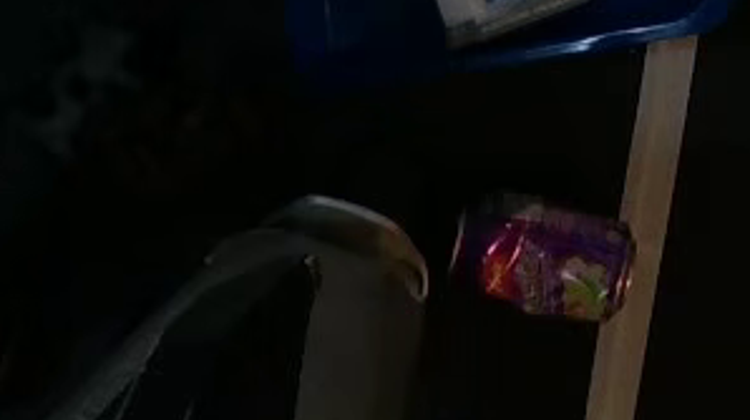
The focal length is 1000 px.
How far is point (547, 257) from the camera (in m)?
0.584
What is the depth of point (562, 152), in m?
0.635
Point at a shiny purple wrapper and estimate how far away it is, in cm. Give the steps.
Location: (547, 257)
Edge pixels: (457, 238), (628, 280)
Apparent size = sqrt((628 - 457)^2 + (280 - 238)^2) = 176 px
Physical size: about 10.3 cm
Depth = focal length * physical size / apparent size = 1000 * 10.3 / 176 = 58.5 cm
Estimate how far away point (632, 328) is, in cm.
63.6
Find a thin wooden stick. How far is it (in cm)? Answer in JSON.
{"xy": [612, 365], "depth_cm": 63.8}
